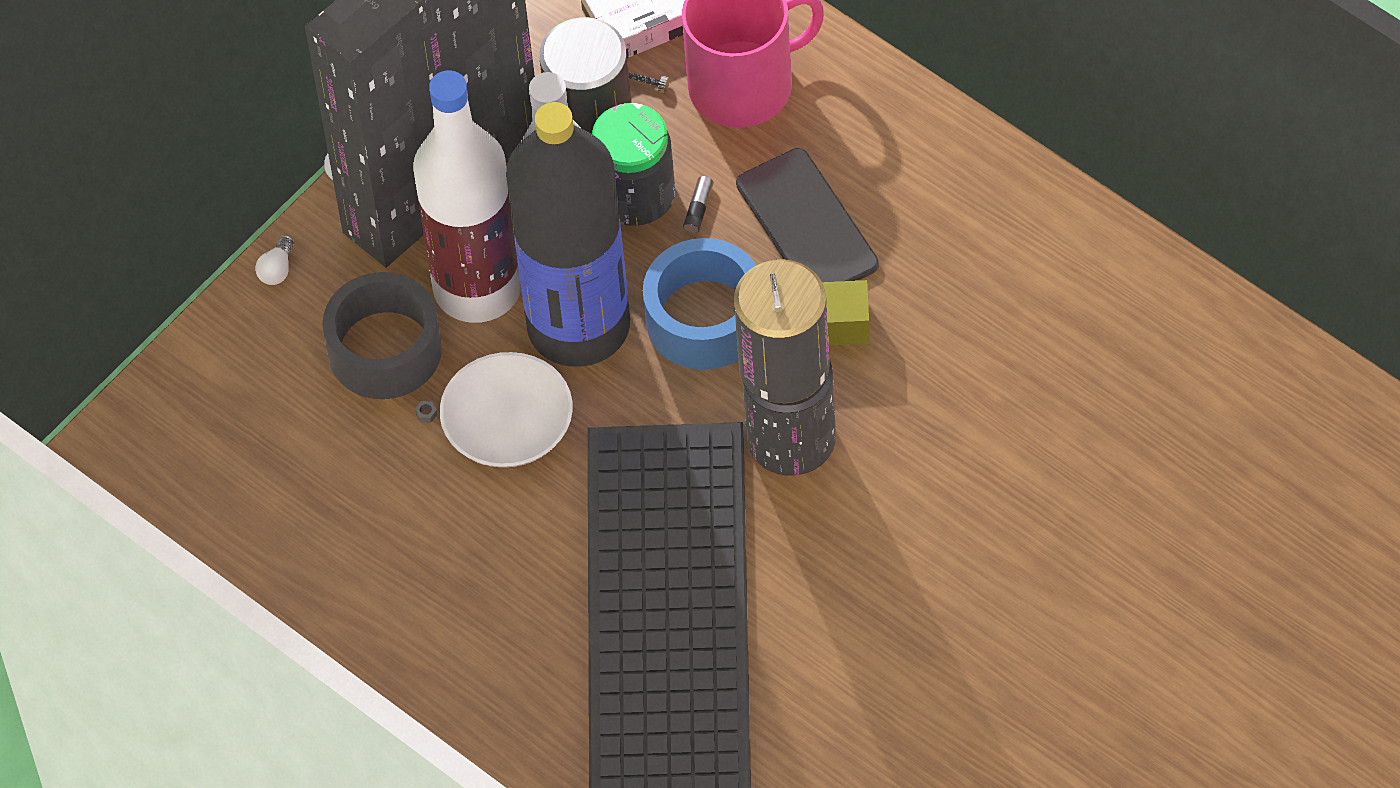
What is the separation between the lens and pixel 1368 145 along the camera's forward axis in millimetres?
5015

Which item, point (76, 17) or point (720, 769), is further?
point (76, 17)

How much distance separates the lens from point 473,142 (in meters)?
4.743

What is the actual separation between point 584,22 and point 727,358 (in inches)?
12.48

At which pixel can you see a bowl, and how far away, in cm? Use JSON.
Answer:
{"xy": [506, 409], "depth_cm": 487.7}

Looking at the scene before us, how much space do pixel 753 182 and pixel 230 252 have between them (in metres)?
0.870

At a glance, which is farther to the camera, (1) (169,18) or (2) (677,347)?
(1) (169,18)

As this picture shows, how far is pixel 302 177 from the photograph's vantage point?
571.9 centimetres

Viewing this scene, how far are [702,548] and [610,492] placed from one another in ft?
0.309

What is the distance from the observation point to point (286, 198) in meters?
5.716

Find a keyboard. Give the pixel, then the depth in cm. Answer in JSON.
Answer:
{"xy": [667, 607], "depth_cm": 476.0}

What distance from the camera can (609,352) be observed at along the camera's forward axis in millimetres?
4898

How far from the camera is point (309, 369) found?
4.911 metres

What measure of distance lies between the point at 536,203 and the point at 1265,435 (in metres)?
0.645

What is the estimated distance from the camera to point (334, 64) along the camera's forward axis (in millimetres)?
4723

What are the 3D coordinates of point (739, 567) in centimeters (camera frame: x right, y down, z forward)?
(3.2, 14.2, 477.6)

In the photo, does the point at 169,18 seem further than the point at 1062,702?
Yes

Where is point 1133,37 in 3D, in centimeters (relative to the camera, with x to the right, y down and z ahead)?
(38.4, -31.6, 516.3)

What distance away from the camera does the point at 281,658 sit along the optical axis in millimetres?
4533
